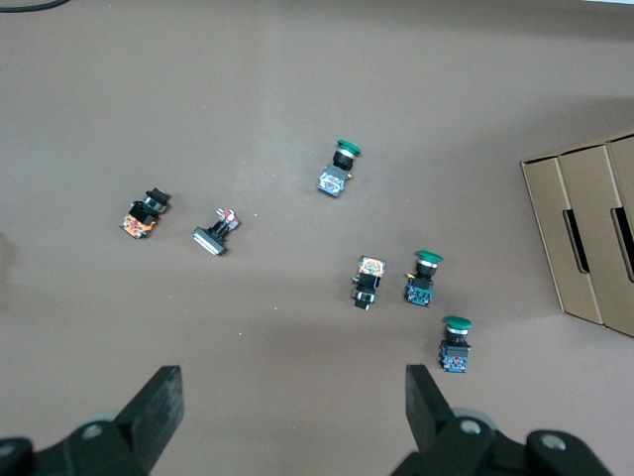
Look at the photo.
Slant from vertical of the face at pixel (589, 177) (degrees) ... 1
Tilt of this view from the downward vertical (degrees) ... 3
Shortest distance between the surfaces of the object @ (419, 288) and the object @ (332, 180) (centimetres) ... 14.3
